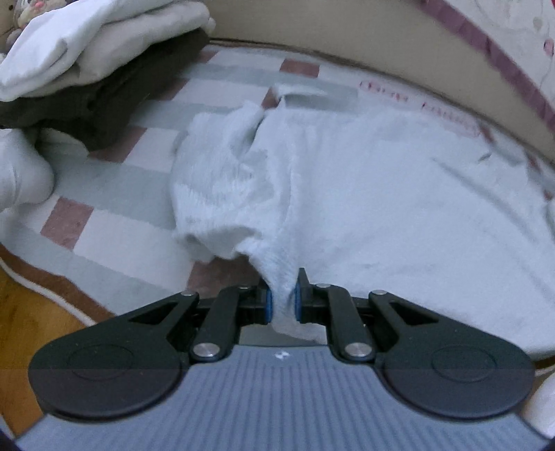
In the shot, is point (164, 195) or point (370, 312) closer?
point (370, 312)

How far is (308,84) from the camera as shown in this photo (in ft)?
1.32

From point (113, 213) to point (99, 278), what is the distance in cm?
7.1

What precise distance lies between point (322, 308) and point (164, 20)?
1.147ft

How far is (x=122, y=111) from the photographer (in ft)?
0.81

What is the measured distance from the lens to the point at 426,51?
38.1 cm

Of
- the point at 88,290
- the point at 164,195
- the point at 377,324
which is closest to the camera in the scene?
the point at 377,324

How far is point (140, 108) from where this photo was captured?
0.32m

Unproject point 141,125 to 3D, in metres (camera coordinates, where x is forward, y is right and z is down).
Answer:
(0.302, -0.193, -0.139)

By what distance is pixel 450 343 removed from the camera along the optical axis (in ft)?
0.19

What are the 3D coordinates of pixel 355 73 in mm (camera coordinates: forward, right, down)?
(470, 159, -325)

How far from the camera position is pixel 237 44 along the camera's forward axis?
49.0cm

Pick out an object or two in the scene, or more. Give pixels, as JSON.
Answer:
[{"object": "wooden floor", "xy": [24, 312]}]

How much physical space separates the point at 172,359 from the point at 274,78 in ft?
1.49

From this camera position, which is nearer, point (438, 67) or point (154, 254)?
point (154, 254)

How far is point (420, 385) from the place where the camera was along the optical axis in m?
0.04

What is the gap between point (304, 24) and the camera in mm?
429

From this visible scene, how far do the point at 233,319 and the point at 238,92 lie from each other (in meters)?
0.38
